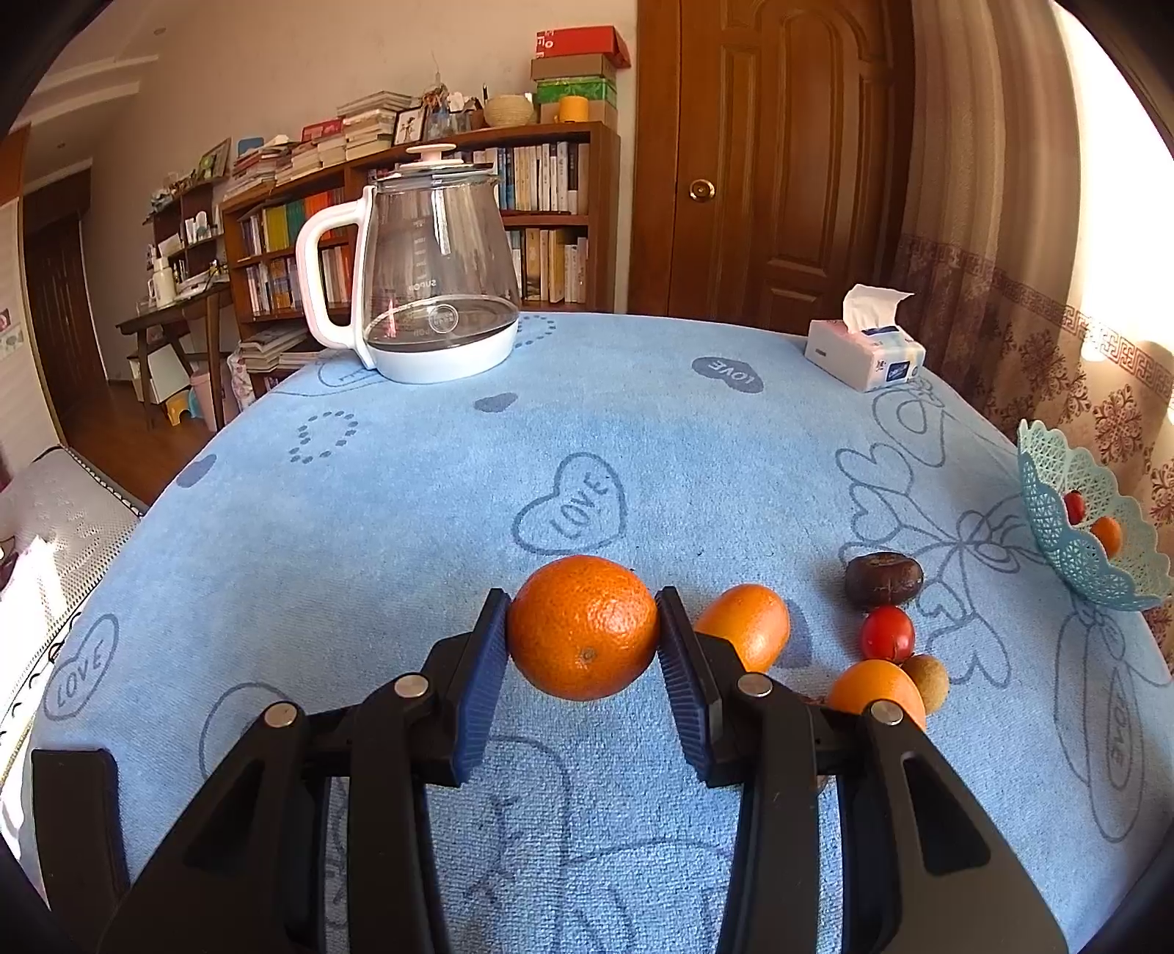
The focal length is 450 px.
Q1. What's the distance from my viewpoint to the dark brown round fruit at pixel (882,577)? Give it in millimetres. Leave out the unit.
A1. 167

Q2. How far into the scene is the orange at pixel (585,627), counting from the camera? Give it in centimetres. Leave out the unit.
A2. 10.0

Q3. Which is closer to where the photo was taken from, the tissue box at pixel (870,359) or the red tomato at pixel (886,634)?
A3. red tomato

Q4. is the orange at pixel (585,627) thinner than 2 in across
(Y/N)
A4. Y.

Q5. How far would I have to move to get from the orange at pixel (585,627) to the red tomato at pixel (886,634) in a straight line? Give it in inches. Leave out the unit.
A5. 5.6

